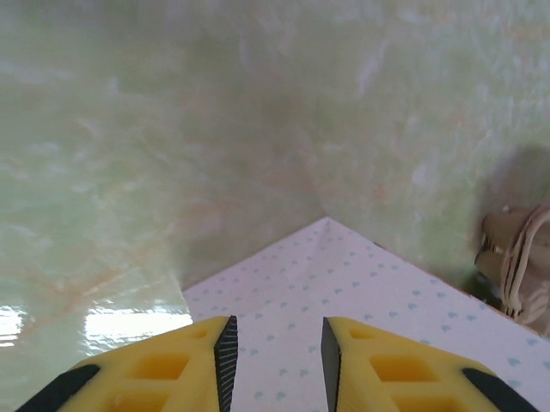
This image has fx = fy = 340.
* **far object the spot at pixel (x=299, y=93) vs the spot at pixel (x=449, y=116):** the spot at pixel (x=449, y=116)
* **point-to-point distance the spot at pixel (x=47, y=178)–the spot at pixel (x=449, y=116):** 10.9 inches
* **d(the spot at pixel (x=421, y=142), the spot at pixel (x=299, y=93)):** 4.6 inches
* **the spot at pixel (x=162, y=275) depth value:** 7.9 inches
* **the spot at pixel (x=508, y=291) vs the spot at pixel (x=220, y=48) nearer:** the spot at pixel (x=220, y=48)
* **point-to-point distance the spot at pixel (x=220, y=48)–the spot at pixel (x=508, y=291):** 12.2 inches
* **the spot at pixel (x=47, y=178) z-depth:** 6.3 inches
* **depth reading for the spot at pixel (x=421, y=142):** 10.4 inches
